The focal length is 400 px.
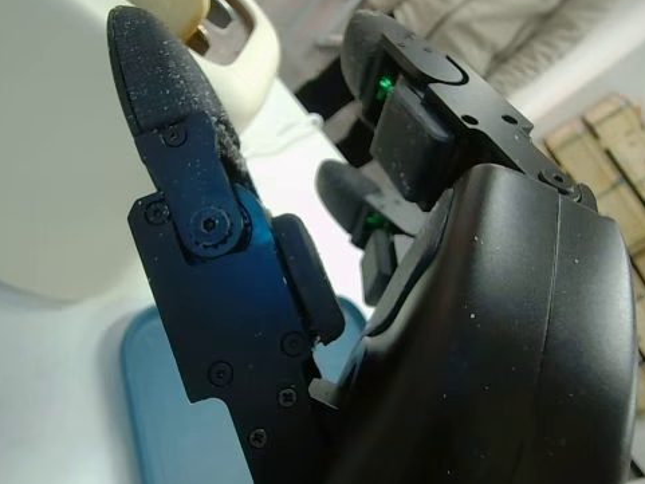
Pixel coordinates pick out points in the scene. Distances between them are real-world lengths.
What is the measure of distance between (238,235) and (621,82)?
10.496ft

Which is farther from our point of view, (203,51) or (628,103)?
(628,103)

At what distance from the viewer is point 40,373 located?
0.674 ft

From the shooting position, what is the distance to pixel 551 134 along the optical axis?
2.703m

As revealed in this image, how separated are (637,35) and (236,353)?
3.353 meters

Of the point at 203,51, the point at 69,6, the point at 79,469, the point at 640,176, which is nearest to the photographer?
the point at 69,6

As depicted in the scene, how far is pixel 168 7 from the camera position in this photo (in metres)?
0.154

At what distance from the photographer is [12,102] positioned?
5.84 inches

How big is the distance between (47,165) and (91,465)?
142 millimetres

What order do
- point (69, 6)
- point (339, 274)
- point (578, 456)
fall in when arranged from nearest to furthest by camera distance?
point (578, 456)
point (69, 6)
point (339, 274)

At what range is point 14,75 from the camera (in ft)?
0.465

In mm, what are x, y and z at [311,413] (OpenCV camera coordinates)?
(-2, 28, 66)

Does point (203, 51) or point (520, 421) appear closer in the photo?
point (520, 421)

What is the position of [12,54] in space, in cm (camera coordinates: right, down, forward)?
(-9.9, -6.0, 13.7)

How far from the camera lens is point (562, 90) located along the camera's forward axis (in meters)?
2.758

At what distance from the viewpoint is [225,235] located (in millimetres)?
68

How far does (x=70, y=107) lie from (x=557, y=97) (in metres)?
3.290

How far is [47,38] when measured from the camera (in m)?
0.133

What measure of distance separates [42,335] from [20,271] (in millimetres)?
35

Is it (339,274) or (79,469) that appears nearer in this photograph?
(79,469)

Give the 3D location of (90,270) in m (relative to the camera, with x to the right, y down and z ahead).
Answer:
(-0.115, 0.014, 0.208)

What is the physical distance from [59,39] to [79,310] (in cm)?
15.2

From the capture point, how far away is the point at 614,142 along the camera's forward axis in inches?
95.87
